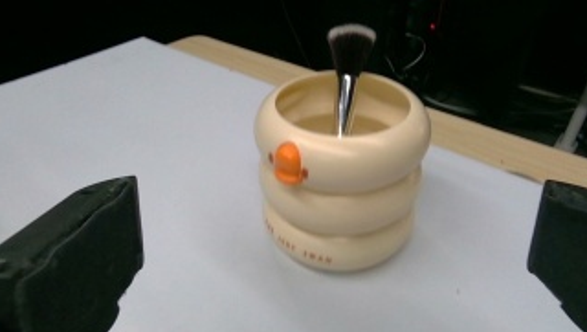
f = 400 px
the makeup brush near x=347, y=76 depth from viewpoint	248 mm
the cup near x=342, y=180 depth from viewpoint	205 mm
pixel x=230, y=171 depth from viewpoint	341 mm
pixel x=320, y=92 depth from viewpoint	270 mm
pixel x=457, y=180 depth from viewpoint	320 mm
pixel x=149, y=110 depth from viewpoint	431 mm
